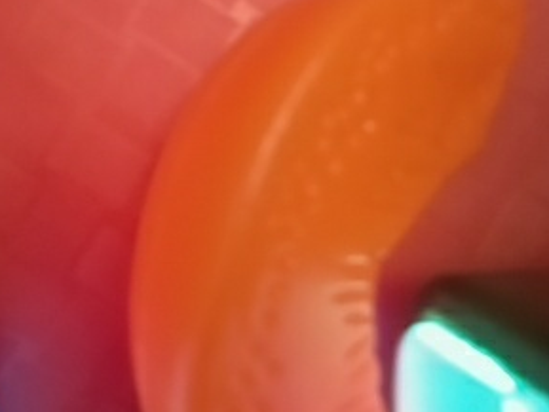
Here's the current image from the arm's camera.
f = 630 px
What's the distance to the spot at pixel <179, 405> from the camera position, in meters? Its depth is about 0.063 m.
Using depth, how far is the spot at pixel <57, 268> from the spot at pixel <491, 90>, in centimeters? They're about 5.2 cm apart.
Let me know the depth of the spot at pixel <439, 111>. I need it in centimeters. It's 6.8 cm away.
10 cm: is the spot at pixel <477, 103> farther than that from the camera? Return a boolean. false
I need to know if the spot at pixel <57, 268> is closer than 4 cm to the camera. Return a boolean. false
